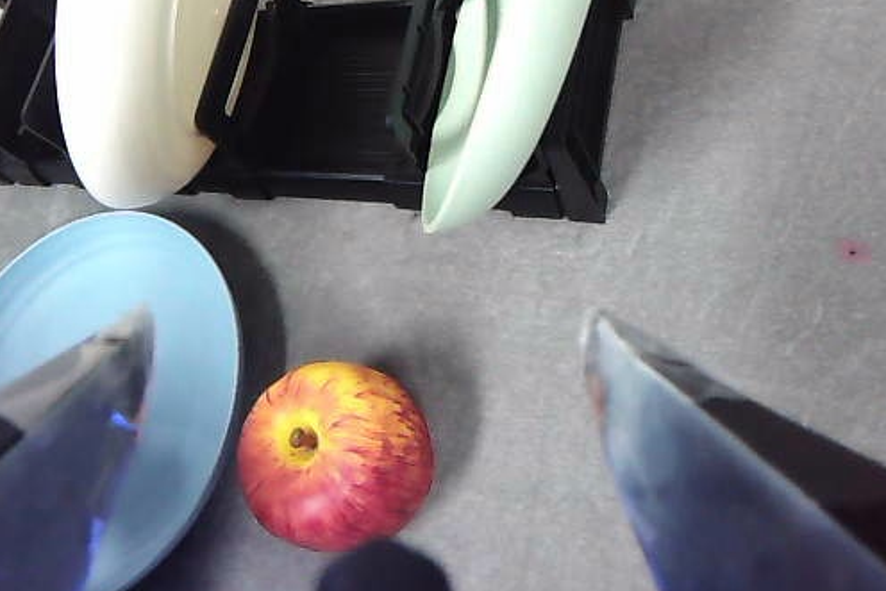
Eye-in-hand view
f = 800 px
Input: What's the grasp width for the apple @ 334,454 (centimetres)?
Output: 7.3
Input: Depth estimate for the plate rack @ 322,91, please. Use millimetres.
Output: 447
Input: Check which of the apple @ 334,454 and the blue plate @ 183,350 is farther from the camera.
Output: blue plate
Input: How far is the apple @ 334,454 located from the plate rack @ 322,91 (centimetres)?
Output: 21.4
